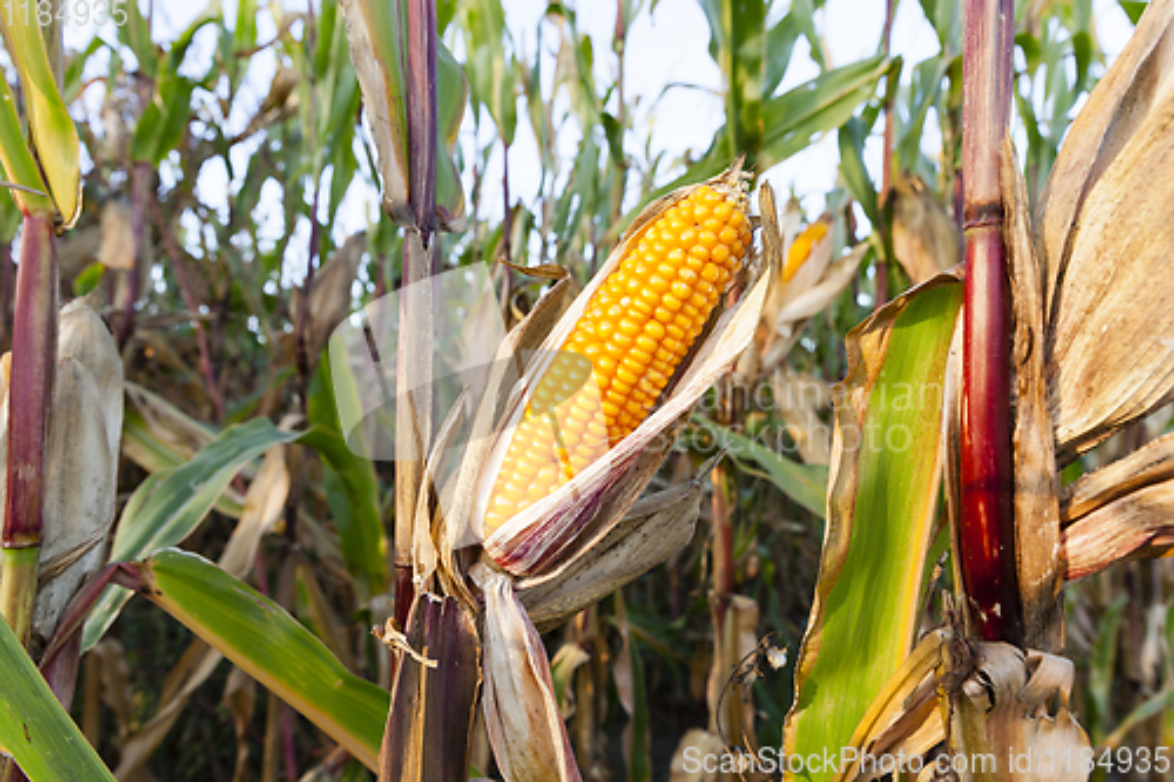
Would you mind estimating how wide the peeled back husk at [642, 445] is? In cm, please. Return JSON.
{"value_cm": 6.5}
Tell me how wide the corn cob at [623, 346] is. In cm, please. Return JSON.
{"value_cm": 4.4}
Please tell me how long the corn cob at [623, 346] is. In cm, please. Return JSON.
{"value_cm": 17.5}
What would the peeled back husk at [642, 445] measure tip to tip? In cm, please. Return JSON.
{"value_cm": 18.2}
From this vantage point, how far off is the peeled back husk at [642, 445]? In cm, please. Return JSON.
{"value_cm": 34.4}
